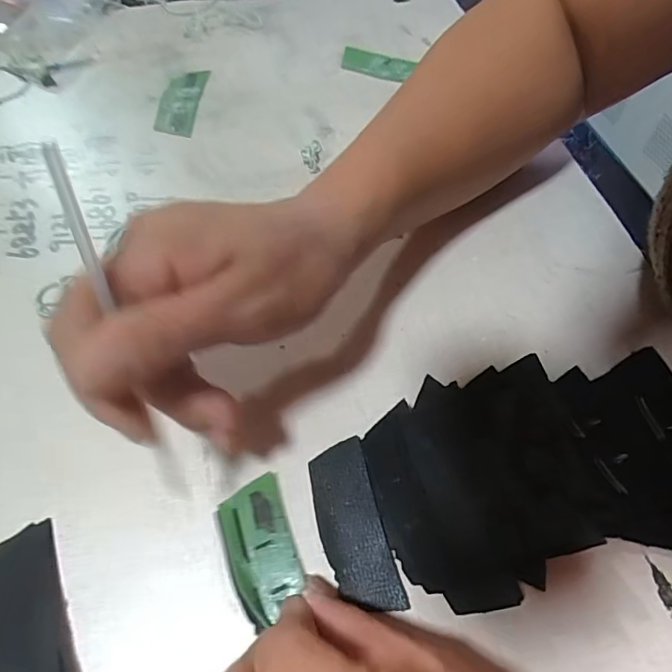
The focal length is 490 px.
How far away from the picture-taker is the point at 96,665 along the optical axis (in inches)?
7.47

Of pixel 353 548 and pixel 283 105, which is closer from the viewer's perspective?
pixel 353 548

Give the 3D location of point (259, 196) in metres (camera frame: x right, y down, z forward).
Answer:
(-0.051, -0.092, 0.325)

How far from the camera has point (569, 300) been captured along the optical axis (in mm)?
272

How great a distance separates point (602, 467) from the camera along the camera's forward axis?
0.711ft

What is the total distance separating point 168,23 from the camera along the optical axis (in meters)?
0.42

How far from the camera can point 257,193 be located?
0.32m

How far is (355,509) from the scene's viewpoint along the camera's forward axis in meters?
0.22

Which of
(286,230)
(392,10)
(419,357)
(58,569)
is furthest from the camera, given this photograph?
(392,10)

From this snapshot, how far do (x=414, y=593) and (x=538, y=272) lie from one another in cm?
18.3

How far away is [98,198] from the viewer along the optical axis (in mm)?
317

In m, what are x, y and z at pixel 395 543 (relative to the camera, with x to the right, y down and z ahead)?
(0.025, 0.087, 0.207)

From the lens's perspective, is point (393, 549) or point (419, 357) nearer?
point (393, 549)

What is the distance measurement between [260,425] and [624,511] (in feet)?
0.54

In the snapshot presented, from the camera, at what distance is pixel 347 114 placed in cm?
35.2

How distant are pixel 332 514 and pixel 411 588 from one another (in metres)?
0.04

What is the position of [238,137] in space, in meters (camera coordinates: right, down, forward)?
(-0.067, -0.137, 0.340)

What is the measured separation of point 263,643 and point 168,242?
0.13 m

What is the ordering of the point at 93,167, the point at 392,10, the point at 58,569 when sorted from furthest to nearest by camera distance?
the point at 392,10
the point at 93,167
the point at 58,569

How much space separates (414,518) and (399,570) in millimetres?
22

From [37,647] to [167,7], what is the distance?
482 mm

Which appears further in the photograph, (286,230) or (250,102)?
(250,102)

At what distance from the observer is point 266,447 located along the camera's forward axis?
23.3cm
